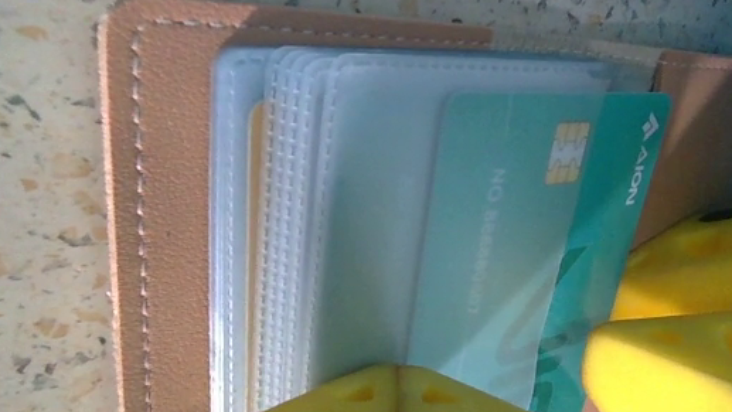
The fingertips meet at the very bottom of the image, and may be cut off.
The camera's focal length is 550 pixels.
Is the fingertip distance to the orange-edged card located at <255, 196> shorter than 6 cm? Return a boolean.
true
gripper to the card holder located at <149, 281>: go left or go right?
Left, that's it.
